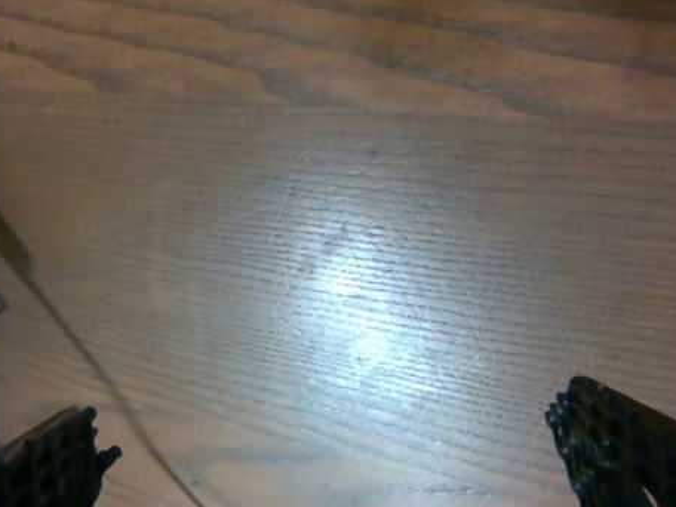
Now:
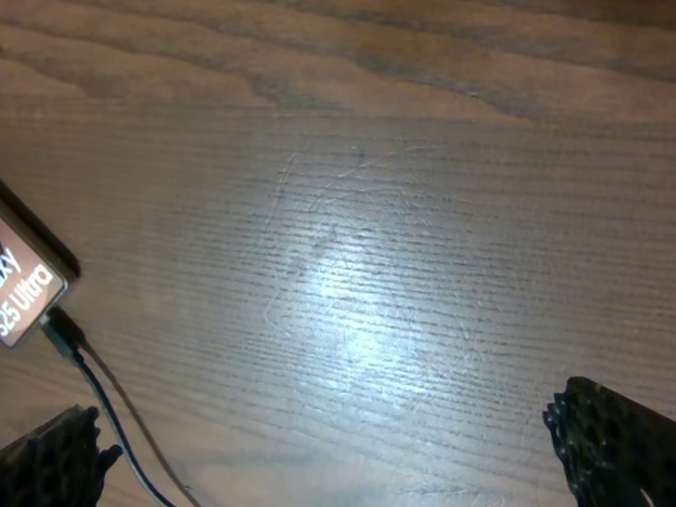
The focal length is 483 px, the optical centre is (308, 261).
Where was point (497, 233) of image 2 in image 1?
[510, 232]
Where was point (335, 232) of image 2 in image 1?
[346, 229]
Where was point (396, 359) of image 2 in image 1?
[406, 358]
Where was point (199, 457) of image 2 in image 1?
[207, 453]
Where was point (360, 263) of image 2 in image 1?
[371, 260]
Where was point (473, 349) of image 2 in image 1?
[484, 348]
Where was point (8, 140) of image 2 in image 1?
[19, 135]
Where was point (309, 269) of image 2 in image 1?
[319, 266]
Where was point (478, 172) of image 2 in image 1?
[491, 170]
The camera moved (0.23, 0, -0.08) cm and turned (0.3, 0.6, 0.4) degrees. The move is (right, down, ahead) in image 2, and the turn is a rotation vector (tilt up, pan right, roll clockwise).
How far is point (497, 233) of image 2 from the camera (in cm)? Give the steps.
Same point in image 1: (510, 232)
Lens distortion: small
Corrected for the turn = (510, 232) rotated by (-0.3, -0.6, -0.4) degrees = (504, 233)
Disparity in x = 504 - 497 = 7 px, too small to triangulate
Estimated depth ≈ 19.2 cm
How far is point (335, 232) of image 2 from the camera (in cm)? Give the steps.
Same point in image 1: (346, 229)
Lens distortion: small
Corrected for the turn = (346, 229) rotated by (-0.3, -0.6, -0.4) degrees = (341, 231)
Disparity in x = 341 - 335 = 6 px, too small to triangulate
Estimated depth ≈ 21.0 cm
